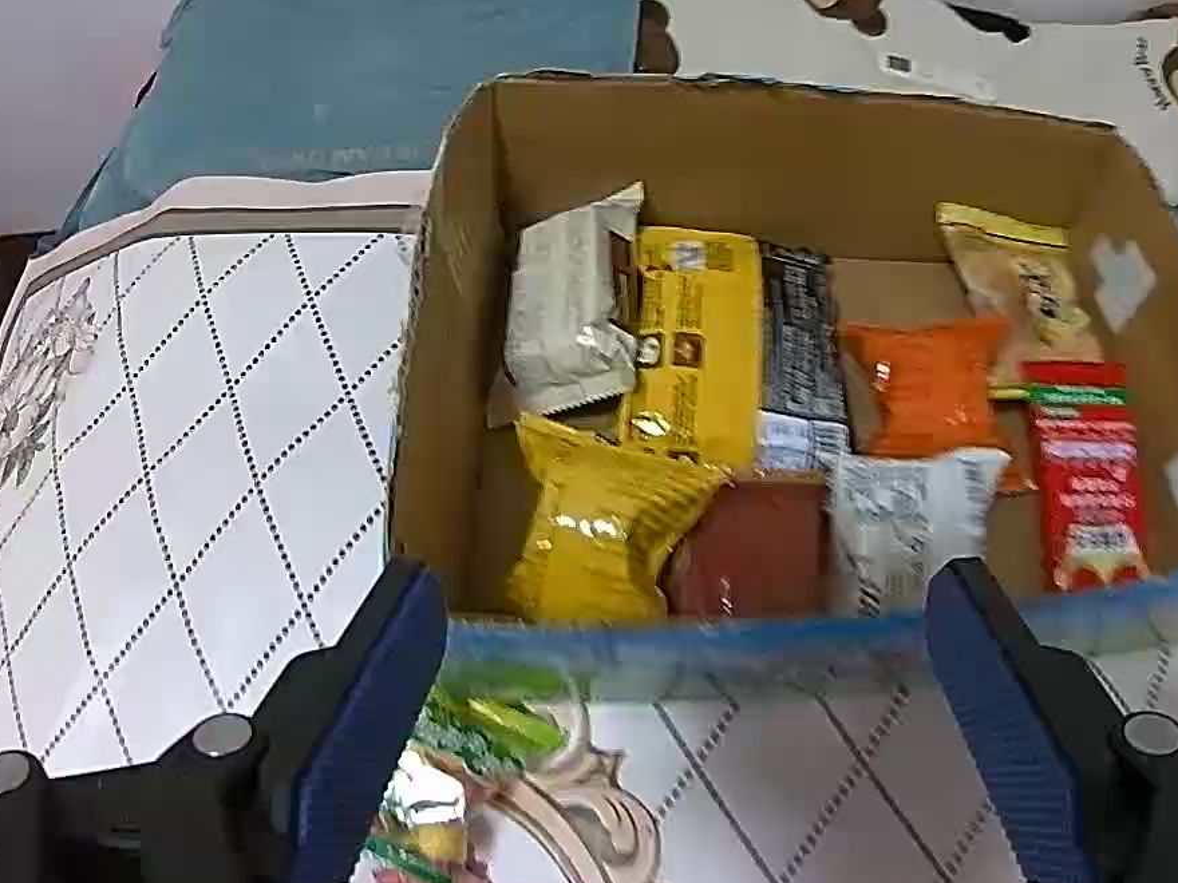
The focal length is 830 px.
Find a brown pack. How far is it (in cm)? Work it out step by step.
Location: (755, 543)
Edge pixels: (678, 550), (829, 547)
Apparent span = sqrt((829 - 678)**2 + (550 - 547)**2) = 151 px
Actual span ~ 5.9 cm
Depth = focal length * actual span / apparent span = 830 * 5.9 / 151 = 32.4 cm
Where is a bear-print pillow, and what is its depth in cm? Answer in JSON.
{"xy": [1078, 68], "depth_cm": 95.1}
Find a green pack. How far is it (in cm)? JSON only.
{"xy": [466, 736], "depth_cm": 27.8}
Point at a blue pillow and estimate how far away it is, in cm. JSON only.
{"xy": [396, 58], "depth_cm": 95.0}
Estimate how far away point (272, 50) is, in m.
0.951
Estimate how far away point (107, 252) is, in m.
0.420
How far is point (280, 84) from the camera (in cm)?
94.1
